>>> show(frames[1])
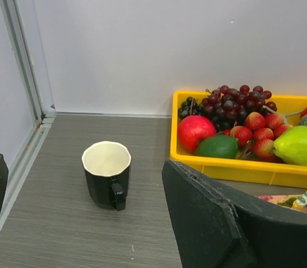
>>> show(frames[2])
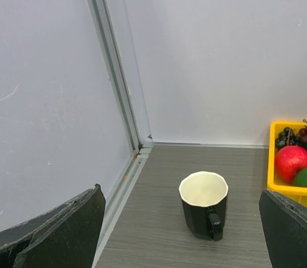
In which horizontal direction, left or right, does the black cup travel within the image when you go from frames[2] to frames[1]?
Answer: Left.
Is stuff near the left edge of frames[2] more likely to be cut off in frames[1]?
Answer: Yes.
